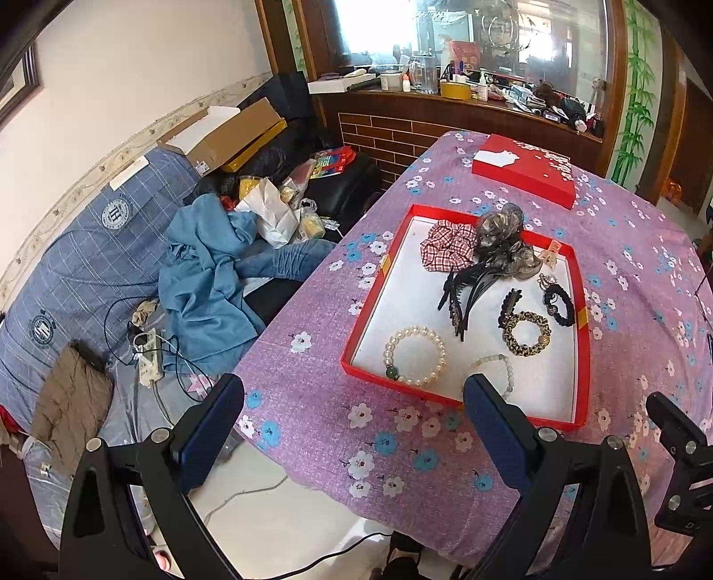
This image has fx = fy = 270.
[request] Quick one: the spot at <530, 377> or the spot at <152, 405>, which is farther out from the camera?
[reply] spot at <152, 405>
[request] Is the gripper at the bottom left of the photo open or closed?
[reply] The gripper is open, with its two fingers spread apart.
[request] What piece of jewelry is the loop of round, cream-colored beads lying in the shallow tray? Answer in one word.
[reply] Bracelet
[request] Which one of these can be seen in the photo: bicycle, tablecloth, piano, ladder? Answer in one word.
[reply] Tablecloth
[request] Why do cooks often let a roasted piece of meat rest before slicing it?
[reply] So it keeps its juices
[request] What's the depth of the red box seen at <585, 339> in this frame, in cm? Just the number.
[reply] 23.4
